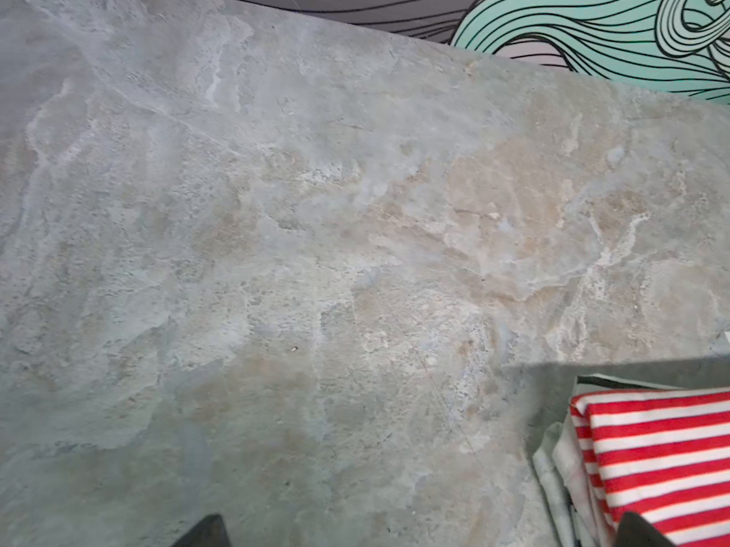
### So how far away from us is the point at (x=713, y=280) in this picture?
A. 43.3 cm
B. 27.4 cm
B

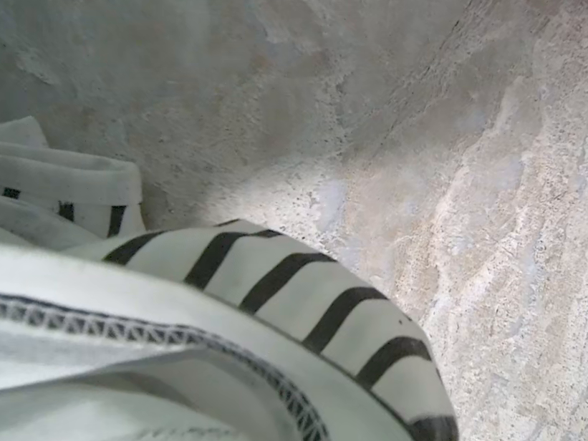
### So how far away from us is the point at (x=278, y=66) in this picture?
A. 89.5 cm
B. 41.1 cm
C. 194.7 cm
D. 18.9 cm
D

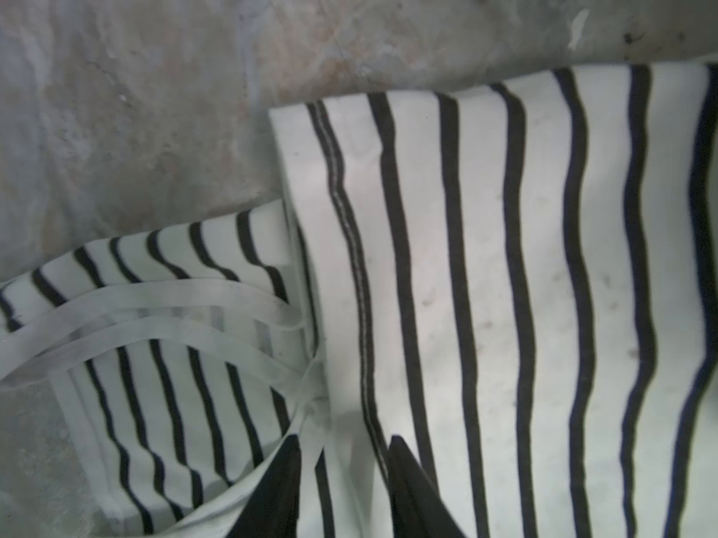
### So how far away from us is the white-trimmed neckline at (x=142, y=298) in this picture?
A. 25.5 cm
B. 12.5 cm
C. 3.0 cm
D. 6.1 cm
B

